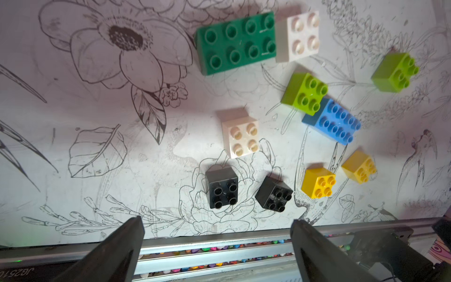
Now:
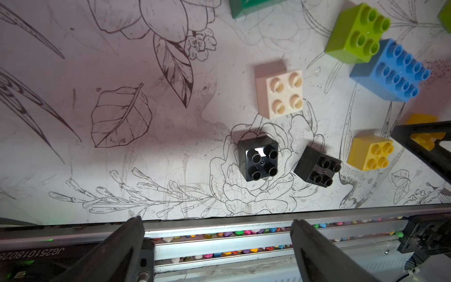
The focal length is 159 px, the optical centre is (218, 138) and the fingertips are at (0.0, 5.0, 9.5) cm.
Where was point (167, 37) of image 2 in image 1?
[143, 88]
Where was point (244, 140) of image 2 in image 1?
[211, 171]
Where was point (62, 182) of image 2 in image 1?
[36, 208]
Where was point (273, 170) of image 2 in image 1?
[232, 200]
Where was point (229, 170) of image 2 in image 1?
[197, 196]
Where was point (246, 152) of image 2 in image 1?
[210, 184]
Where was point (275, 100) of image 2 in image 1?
[235, 144]
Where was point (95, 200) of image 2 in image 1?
[68, 223]
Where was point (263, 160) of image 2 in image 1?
[225, 192]
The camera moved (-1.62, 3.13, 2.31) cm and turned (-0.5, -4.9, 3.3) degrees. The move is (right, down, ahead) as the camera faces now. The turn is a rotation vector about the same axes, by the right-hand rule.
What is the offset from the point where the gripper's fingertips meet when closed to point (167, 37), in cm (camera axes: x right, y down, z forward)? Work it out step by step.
Same point in image 1: (143, 88)
Lens distortion: small
With the camera's turn undone = (143, 88) rotated by (0.5, 4.9, -3.3) degrees = (156, 92)
Disparity in y = 92 - 37 = 55 px
Pixels from centre = 92 - 138 = -46 px
Depth = (focal length · move down - pixels from centre · move ahead) / disparity = (159 · 3.13 - (-46) · 2.31) / 55 = (497.67 - (-106.26)) / 55 = 603.93 / 55 = 11.0 cm
Right of the camera ≈ -3.6 cm
Down from the camera ≈ -6.5 cm
Offset = (right, down, depth) - fingertips = (-3.6, -6.5, 11.0) - (0.0, 5.0, 9.5) = (-3.6, -11.5, 1.5) cm
Would closing now pinch that exact spot? no
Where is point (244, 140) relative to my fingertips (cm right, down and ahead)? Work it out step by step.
Same point in image 1: (211, 171)
Lens distortion: small, but non-square pixels can throw off triangulation
Estimated depth ≈ 15.2 cm
Right of the camera = (x - centre x) · depth / focal length = (244 - 218) · 15.2 / 159 = 2.5 cm
Down from the camera = (y - centre y) · depth / focal length = (140 - 138) · 15.2 / 159 = 0.2 cm
Offset = (right, down, depth) - fingertips = (2.5, 0.2, 15.2) - (0.0, 5.0, 9.5) = (2.5, -4.8, 5.7) cm
Would closing now pinch that exact spot? no
